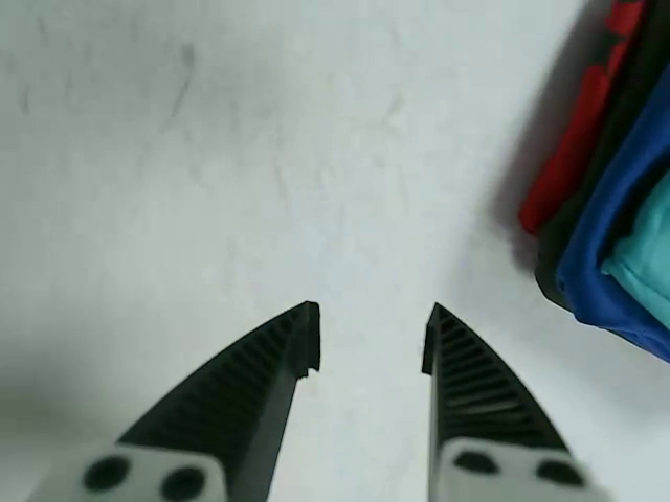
The distance from the camera to the spot at pixel 174,108 comes out to twenty-two centimetres.
The distance of the spot at pixel 190,159 from the spot at pixel 156,327 is about eight centimetres.
The image puts the spot at pixel 185,63 at a depth of twenty-two centimetres.
The spot at pixel 190,159 sits twenty-two centimetres from the camera.
A string stretched from the spot at pixel 336,346 to the spot at pixel 174,108 would measure fourteen centimetres.
